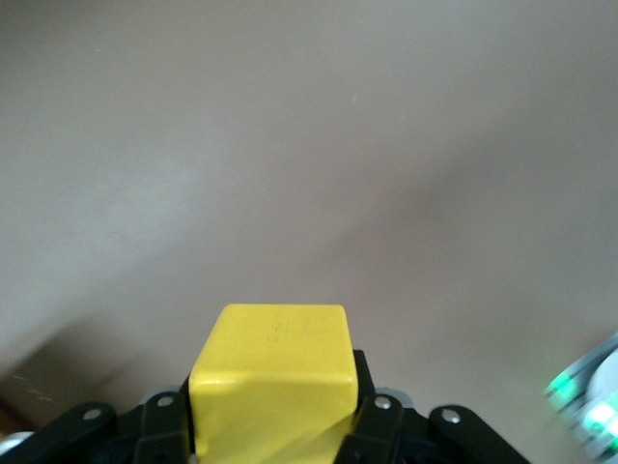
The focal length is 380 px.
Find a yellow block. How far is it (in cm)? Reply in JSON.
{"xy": [273, 384], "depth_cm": 11.3}
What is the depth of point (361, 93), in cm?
48.3
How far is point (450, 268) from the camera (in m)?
0.535
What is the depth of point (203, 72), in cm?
46.5
